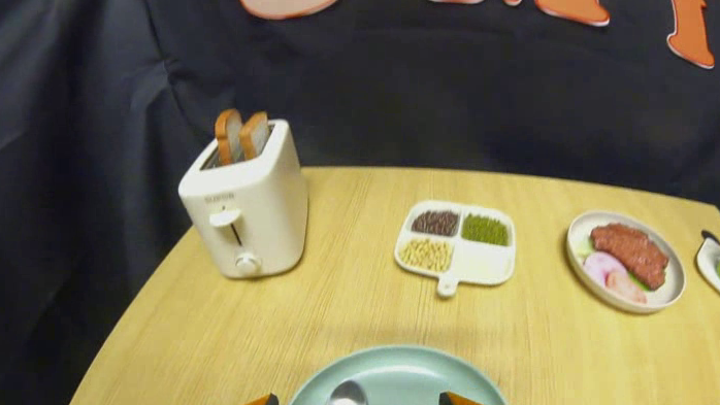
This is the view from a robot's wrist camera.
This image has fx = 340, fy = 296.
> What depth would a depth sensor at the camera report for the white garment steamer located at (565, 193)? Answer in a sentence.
I can't answer that: there isn't a white garment steamer in the photo.
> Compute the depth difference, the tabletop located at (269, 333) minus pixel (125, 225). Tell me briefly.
Something like -426 mm.
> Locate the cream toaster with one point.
(250, 207)
